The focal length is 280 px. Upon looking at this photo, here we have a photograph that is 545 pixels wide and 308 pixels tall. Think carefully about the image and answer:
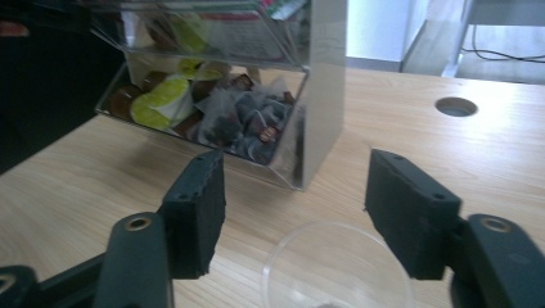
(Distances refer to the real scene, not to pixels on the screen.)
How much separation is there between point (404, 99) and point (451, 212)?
383 millimetres

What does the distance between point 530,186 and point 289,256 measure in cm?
24.1

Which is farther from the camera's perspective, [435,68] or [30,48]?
[435,68]

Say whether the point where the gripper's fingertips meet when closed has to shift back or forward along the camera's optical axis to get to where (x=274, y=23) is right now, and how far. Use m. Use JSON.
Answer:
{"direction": "forward", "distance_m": 0.094}

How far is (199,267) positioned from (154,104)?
0.275m

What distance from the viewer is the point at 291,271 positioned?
0.238 metres

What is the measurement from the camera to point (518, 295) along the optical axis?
0.047 metres

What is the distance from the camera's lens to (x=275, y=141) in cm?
23.6

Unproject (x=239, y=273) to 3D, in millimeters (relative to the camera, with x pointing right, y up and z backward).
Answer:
(-28, -105, -242)

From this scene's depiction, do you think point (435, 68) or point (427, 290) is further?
point (435, 68)

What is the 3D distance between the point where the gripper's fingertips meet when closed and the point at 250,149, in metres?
0.161

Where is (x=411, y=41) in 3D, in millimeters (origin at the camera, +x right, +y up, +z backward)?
(967, 775, -1918)

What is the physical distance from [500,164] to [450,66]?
164.4 centimetres

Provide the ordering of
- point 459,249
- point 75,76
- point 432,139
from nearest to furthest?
point 459,249 → point 432,139 → point 75,76

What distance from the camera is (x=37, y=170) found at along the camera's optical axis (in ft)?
1.323

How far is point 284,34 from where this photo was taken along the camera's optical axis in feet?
0.711

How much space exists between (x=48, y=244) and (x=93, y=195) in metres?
0.068

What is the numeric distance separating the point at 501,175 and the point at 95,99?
1.251 metres

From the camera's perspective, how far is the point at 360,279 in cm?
22.5

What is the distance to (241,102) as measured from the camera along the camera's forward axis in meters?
0.294

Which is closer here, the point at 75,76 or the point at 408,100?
the point at 408,100

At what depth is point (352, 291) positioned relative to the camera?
21.8 cm

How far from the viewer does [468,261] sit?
0.206 ft

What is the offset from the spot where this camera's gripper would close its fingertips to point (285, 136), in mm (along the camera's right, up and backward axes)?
(3, 21, -132)

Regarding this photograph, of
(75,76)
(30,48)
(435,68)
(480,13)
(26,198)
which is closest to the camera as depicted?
(26,198)

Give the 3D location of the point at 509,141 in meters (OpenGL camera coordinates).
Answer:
(0.271, 0.013, -0.316)

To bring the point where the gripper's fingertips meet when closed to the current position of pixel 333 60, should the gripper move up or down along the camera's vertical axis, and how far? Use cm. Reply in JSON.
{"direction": "up", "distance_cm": 10.0}
